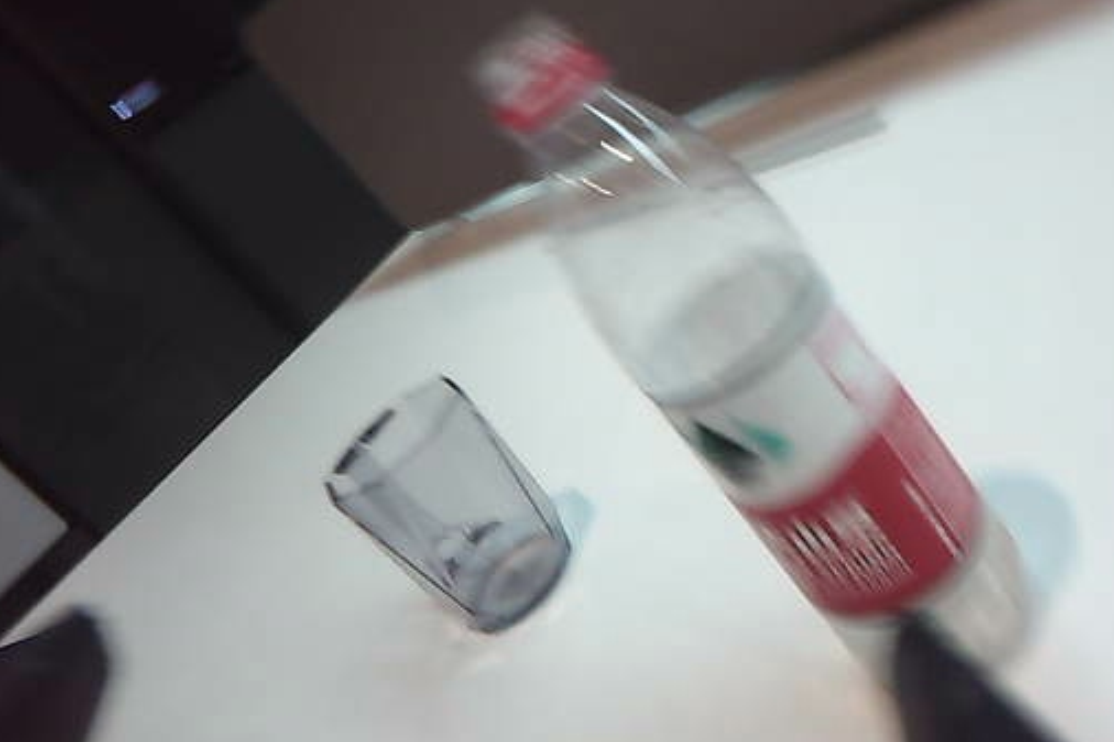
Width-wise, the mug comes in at 72 mm.
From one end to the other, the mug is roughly 126 mm.
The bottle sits 268 mm from the camera.
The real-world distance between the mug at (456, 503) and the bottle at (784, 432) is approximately 233 mm.
